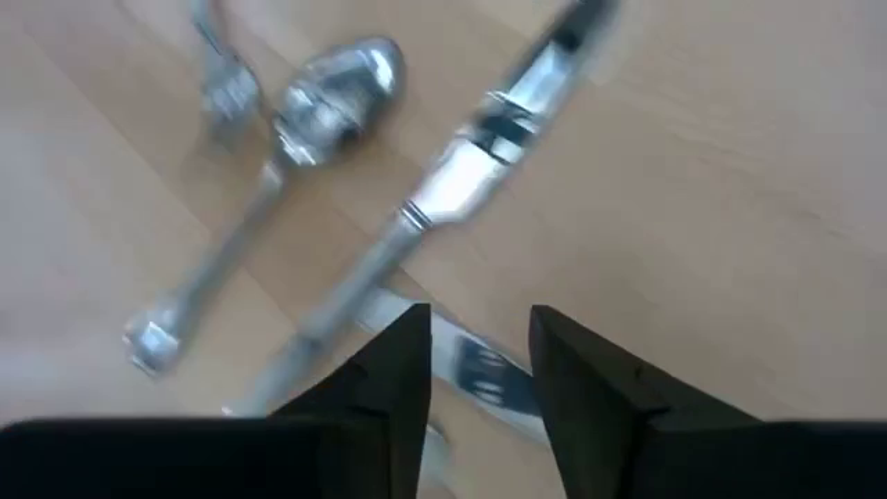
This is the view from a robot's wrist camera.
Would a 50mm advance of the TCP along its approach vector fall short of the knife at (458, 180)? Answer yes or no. Yes
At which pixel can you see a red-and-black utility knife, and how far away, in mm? Red-and-black utility knife not found
